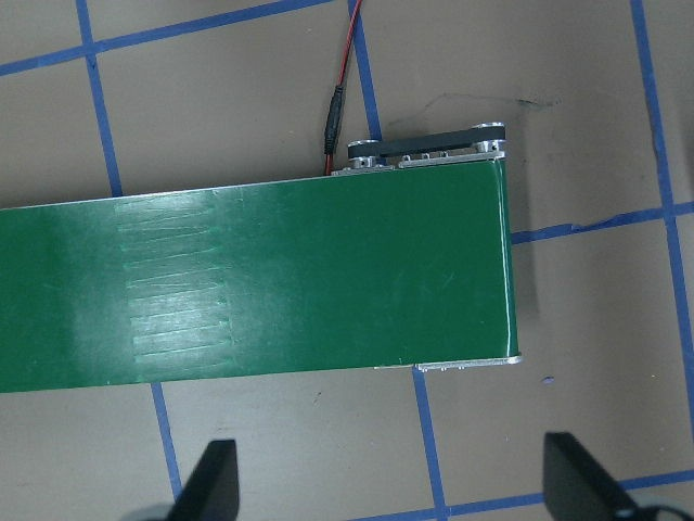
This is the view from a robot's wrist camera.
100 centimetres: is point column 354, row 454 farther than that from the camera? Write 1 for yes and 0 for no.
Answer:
0
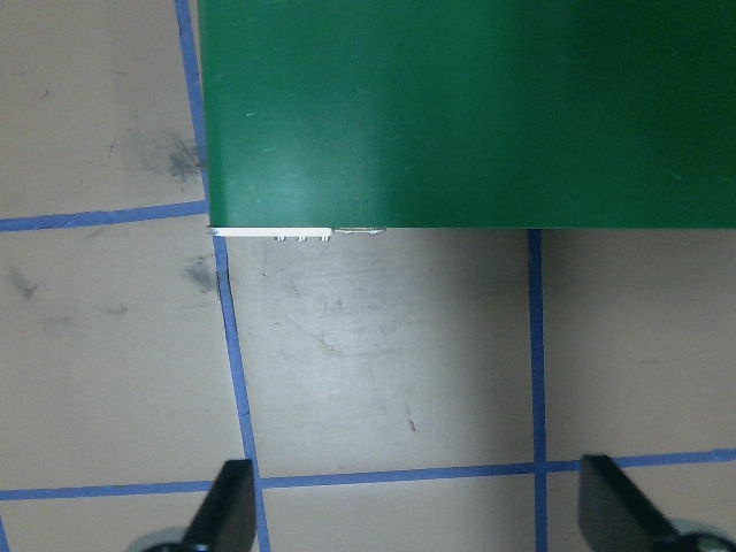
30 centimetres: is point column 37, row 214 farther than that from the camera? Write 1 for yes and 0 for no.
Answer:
1
